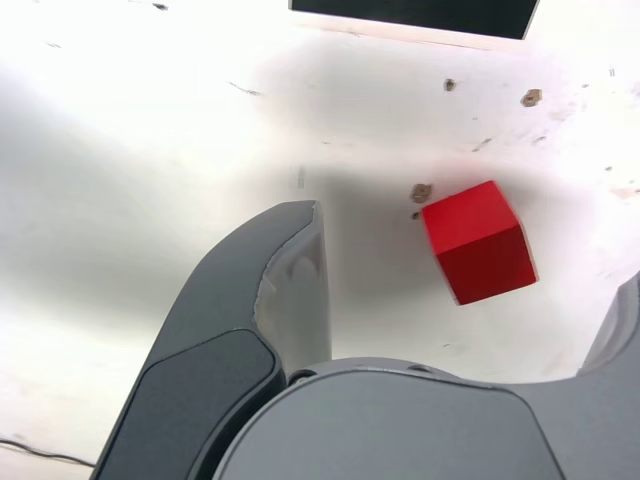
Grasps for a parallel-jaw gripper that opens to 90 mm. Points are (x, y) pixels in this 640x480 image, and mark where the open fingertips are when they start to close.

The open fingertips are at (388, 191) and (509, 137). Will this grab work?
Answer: No

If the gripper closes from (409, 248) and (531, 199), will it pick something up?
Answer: Yes

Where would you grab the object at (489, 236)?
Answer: [[415, 252], [530, 211]]

